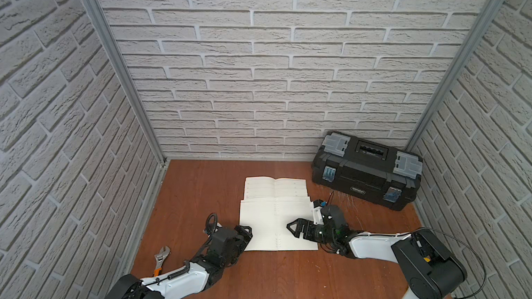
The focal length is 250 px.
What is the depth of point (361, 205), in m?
1.073
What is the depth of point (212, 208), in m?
1.049
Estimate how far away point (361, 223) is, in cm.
101.3
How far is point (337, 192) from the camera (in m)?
1.115
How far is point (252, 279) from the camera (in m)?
0.871
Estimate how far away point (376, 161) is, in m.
0.993
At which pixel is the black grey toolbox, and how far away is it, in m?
(383, 176), 0.949 m
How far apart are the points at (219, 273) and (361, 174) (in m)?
0.639
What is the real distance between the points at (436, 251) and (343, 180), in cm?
53.2
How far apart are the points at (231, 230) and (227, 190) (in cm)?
40.8
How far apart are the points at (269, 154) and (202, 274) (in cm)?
74.8
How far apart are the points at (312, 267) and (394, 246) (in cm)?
43.3
